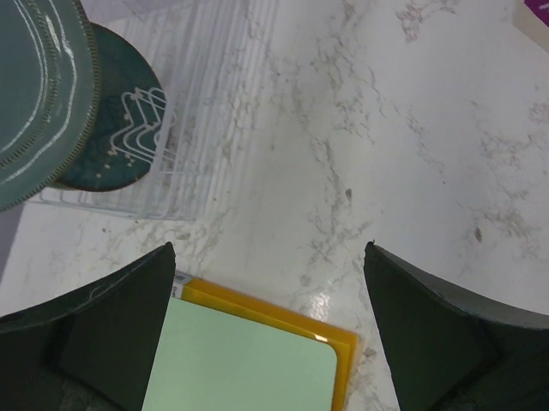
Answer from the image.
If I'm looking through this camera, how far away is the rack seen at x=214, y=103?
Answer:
498 millimetres from the camera.
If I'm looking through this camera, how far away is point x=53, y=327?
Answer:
68 millimetres from the camera.
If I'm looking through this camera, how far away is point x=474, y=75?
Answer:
332 millimetres from the camera.
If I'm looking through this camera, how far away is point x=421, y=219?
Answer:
328 millimetres from the camera.
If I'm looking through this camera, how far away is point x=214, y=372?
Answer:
381 millimetres from the camera.
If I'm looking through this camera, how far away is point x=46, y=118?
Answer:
245 millimetres from the camera.
